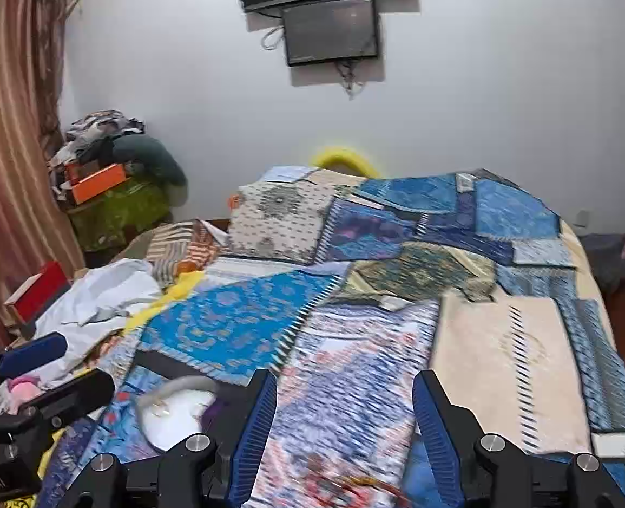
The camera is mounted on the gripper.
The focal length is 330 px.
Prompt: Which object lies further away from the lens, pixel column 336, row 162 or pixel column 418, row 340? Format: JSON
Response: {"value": "pixel column 336, row 162"}

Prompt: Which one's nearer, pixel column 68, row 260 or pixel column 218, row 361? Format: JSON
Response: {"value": "pixel column 218, row 361"}

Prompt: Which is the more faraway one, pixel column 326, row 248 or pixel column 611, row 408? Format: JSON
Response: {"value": "pixel column 326, row 248"}

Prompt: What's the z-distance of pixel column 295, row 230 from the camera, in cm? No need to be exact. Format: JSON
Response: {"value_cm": 71}

